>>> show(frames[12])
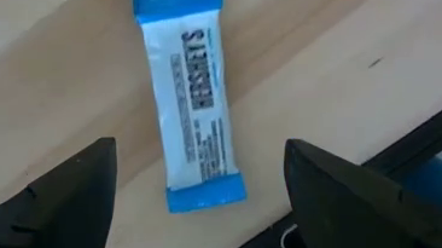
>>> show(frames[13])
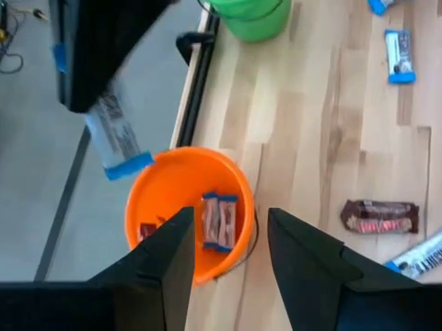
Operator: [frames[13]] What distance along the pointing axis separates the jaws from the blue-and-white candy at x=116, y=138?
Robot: Around 84 millimeters
